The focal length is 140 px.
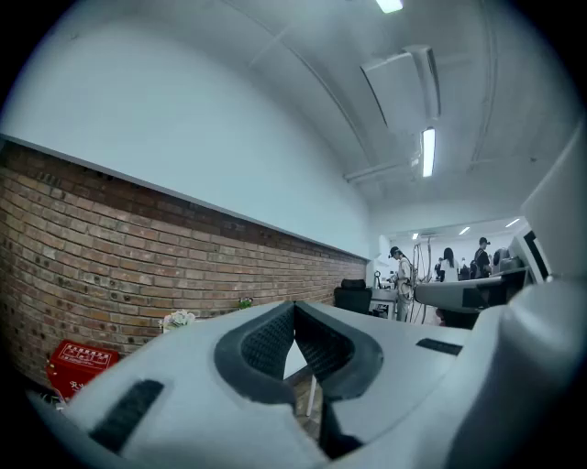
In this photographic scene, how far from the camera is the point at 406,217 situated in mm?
3097

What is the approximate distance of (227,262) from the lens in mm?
858

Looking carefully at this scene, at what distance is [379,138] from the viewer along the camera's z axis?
77.07 inches

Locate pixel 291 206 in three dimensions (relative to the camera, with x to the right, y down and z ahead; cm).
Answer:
(-2.3, -23.6, 118.6)

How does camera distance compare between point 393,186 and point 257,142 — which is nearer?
point 257,142

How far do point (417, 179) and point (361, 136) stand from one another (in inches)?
83.93

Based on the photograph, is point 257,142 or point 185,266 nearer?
point 185,266

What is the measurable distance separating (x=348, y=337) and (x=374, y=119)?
9.009 feet

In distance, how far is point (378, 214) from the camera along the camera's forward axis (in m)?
3.566

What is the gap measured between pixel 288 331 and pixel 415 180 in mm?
4311

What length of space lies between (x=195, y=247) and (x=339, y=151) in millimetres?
2627

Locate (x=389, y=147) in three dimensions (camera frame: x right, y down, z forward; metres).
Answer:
(1.813, -1.651, 2.068)

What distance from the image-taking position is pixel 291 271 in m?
1.300

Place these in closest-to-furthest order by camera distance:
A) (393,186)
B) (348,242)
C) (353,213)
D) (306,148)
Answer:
1. (306,148)
2. (348,242)
3. (353,213)
4. (393,186)

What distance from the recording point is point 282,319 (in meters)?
0.090

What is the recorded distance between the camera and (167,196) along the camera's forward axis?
2.020 ft

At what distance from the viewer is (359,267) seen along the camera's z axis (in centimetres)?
290.4

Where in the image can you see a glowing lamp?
(426,151)
